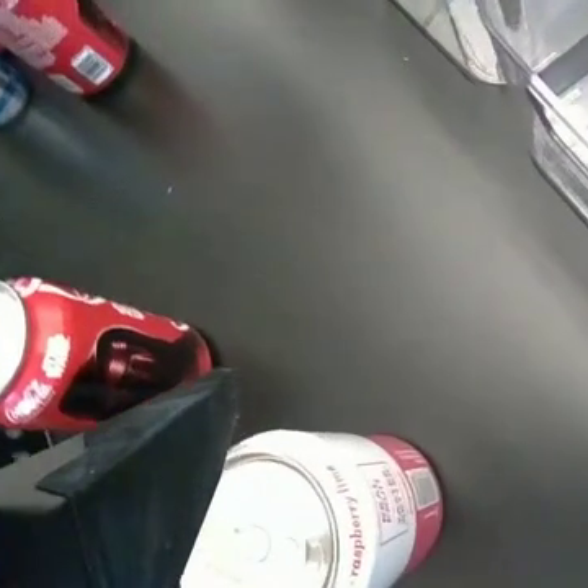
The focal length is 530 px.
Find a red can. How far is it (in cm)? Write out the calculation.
Location: (49, 356)
Edges: (48, 428), (87, 296)
Apparent size = √((87 - 48)² + (428 - 296)²) = 138 px
Actual size ≈ 6.0 cm
Distance from the camera = focal length × actual size / apparent size = 530 × 6.0 / 138 = 23.0 cm
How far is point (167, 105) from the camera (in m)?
0.391
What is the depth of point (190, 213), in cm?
35.7
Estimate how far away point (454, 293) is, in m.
0.281
